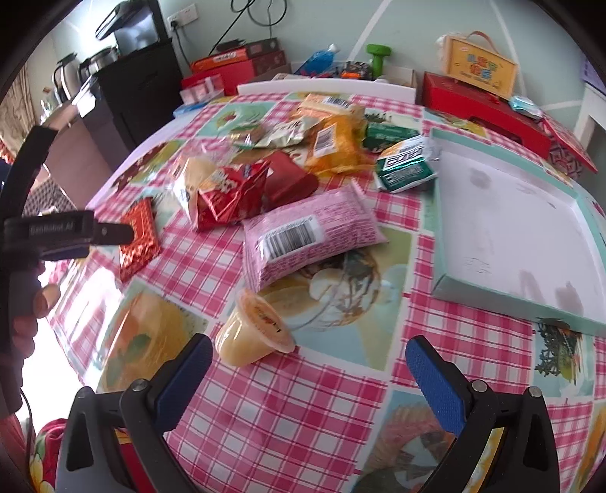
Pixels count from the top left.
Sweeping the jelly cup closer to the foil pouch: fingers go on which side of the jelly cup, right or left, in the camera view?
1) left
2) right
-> 1
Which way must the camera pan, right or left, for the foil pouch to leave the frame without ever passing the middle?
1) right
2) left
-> 2
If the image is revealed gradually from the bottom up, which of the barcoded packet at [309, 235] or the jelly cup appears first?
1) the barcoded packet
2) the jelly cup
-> 2
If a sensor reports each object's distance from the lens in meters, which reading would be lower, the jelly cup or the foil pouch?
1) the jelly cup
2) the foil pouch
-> 1
